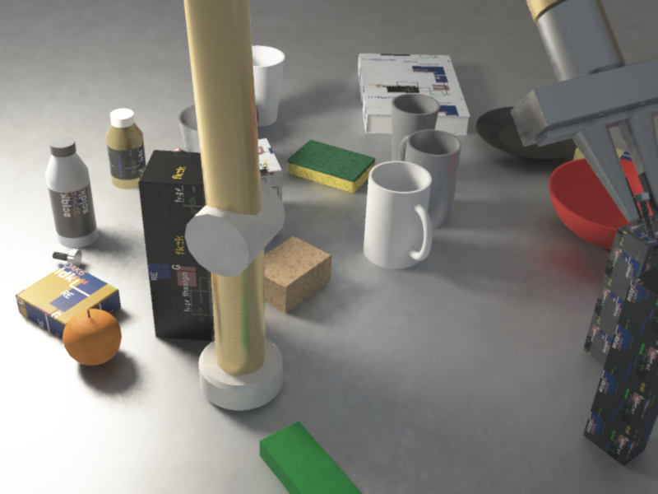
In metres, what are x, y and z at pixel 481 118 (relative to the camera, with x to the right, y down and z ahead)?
(0.245, -0.206, 1.365)

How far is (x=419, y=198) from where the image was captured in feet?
3.309

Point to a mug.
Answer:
(397, 215)

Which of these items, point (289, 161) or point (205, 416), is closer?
point (205, 416)

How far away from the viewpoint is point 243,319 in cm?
80.8

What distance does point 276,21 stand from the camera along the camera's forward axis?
67.85 inches

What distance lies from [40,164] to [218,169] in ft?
2.029

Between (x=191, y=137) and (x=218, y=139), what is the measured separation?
470 mm

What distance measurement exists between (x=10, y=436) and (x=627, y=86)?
2.091 ft

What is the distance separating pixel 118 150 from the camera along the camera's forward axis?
1.154 m

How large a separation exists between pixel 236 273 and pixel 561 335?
1.362ft

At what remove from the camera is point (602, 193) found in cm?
119.0

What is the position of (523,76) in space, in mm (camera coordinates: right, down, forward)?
(354, -309, 1546)

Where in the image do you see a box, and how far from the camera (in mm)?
(65, 297), 950 mm

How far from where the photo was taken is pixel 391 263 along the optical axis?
41.62 inches

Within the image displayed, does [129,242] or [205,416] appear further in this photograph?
[129,242]

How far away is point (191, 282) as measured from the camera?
894 mm

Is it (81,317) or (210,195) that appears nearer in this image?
(210,195)

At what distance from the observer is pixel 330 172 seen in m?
1.200
